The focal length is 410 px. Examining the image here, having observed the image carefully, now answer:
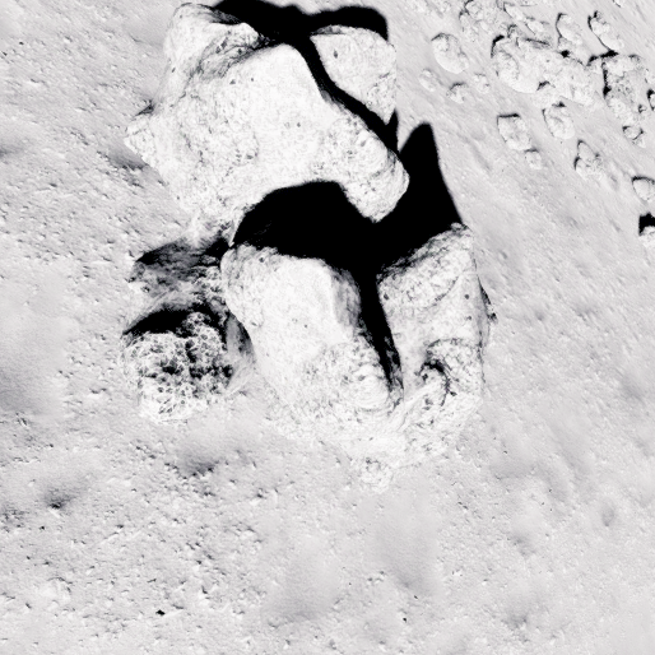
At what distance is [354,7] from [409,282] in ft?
22.7

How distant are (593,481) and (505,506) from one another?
2.46 m

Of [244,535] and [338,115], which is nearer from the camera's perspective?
[338,115]

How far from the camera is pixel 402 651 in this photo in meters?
5.89

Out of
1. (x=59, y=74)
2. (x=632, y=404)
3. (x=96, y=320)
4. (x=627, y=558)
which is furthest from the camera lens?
(x=632, y=404)

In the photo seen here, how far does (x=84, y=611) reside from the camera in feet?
14.6

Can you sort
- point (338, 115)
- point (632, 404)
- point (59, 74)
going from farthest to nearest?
point (632, 404) > point (59, 74) > point (338, 115)

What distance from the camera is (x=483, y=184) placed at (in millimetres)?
8570

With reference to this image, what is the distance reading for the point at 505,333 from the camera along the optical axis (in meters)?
7.92

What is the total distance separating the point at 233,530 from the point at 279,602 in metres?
1.07

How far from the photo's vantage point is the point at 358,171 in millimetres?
4976

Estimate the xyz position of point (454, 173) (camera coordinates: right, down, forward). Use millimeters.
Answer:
(2664, -3230, 8280)

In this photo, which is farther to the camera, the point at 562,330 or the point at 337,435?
the point at 562,330

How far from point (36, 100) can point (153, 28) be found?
7.26 feet

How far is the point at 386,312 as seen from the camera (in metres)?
5.09

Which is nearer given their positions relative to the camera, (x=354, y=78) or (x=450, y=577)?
(x=354, y=78)

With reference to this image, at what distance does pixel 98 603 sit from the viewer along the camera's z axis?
14.8ft

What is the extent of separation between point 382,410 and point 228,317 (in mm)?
2242

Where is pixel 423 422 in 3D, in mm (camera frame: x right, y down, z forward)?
(1194, 1156, 5076)

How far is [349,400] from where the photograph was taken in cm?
444

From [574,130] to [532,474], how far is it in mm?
8485

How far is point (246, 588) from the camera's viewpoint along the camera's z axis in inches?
203

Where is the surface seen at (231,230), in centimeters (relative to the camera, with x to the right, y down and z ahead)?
(-137, -141, 580)
